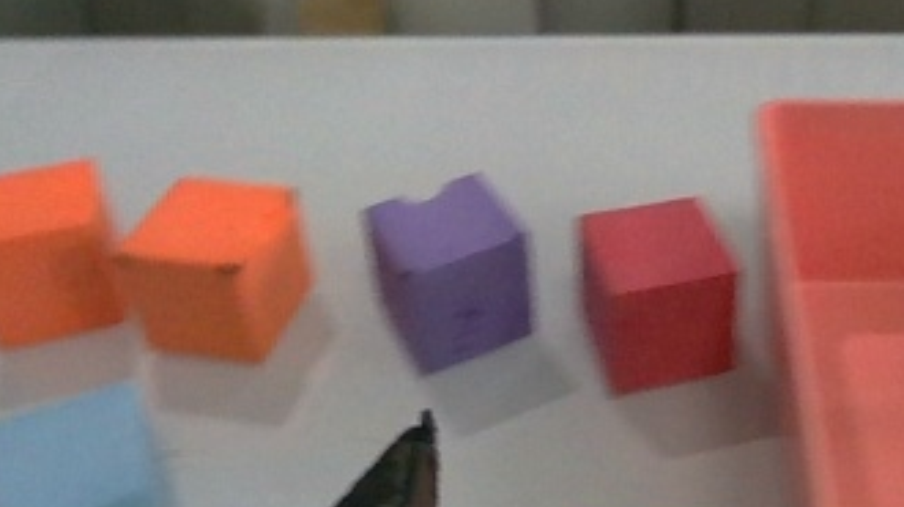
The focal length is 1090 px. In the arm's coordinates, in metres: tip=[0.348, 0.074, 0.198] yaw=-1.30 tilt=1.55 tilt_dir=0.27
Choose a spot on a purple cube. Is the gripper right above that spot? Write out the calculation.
Purple cube: at (450, 253)
Going straight down, the gripper lands: below the picture
Offset right in the picture ≈ -0.084 m
Offset up in the picture ≈ 0.324 m
Picture right, in the arm's axes = (cos(yaw), sin(yaw)) = (cos(-1.30), sin(-1.30)) = (0.267, -0.964)
Picture up, in the arm's axes = (-sin(yaw), cos(yaw)) = (0.964, 0.267)
Move = offset right × picture right + offset up × picture up = -0.084 × (0.267, -0.964) + 0.324 × (0.964, 0.267) = (0.290, 0.167) m
Target = tip + move = (0.348, 0.074) + (0.290, 0.167) = (0.638, 0.241) m
Length of the move = √(0.290² + 0.167²) = 0.335 m
Lined up (within 0.02 m)? 0.335 ≥ 0.02, so no
